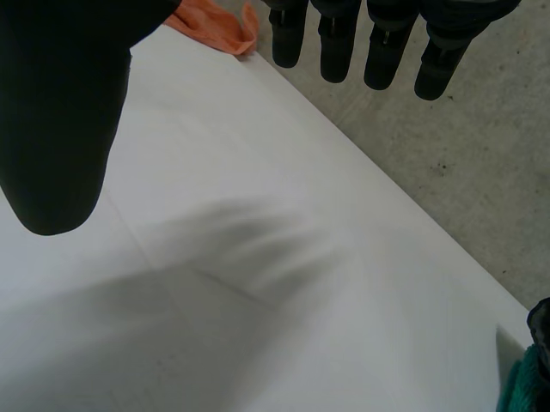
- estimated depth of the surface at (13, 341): 12.0cm.
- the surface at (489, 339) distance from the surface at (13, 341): 40.7cm.
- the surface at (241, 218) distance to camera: 25.4cm.
